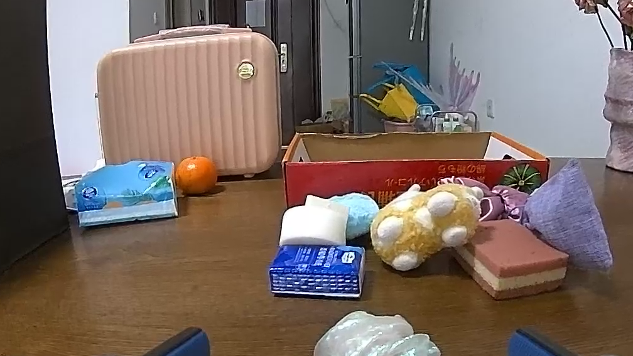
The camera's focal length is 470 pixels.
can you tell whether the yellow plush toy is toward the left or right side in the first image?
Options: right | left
right
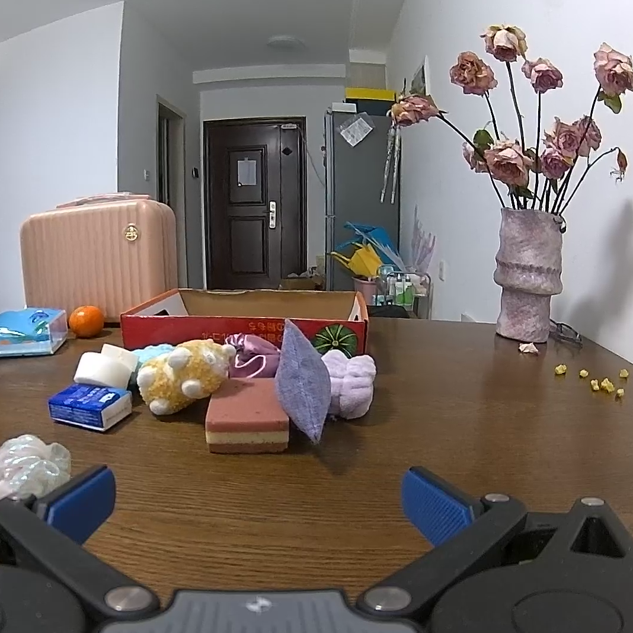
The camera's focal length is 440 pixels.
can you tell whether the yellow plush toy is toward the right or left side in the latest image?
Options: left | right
left
